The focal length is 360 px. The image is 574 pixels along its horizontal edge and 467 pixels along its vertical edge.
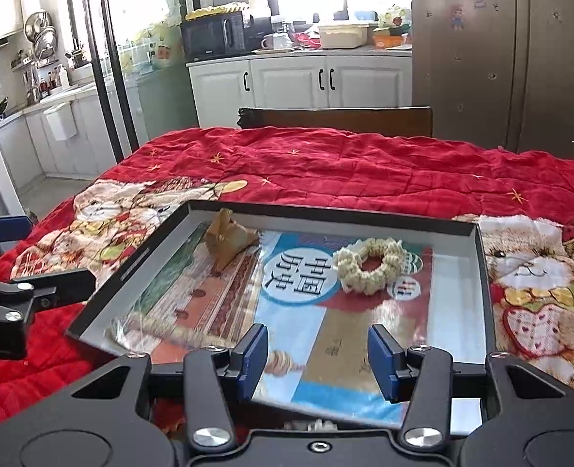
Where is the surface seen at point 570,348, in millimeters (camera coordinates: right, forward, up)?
(225, 213, -92)

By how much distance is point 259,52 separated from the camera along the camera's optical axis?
1.819 metres

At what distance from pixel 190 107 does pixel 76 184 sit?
4.550 feet

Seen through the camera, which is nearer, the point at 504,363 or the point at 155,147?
the point at 504,363

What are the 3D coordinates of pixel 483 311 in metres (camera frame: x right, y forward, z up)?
(0.147, 0.239, -0.058)

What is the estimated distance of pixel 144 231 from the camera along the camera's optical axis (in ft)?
1.440

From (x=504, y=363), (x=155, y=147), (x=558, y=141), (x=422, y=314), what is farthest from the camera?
(x=558, y=141)

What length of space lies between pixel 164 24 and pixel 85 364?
2265mm

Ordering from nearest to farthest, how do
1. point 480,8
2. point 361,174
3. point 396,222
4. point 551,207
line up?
point 396,222, point 551,207, point 361,174, point 480,8

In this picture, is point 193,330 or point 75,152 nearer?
point 193,330

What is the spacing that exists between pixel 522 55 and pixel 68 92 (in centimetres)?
303.4

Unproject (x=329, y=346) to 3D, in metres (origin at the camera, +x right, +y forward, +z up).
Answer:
(0.031, 0.260, -0.084)

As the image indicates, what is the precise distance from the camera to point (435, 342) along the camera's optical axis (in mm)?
246

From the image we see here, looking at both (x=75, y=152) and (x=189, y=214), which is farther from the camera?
(x=75, y=152)

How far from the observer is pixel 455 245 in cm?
32.0

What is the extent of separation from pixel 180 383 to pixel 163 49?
237.6 cm

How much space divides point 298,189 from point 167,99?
6.334ft

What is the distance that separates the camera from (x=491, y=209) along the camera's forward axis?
1.260 ft

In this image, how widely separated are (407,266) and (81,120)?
2851 millimetres

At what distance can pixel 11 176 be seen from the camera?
9.103ft

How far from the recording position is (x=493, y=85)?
1094mm

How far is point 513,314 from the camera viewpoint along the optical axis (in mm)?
255

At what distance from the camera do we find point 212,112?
6.996 ft
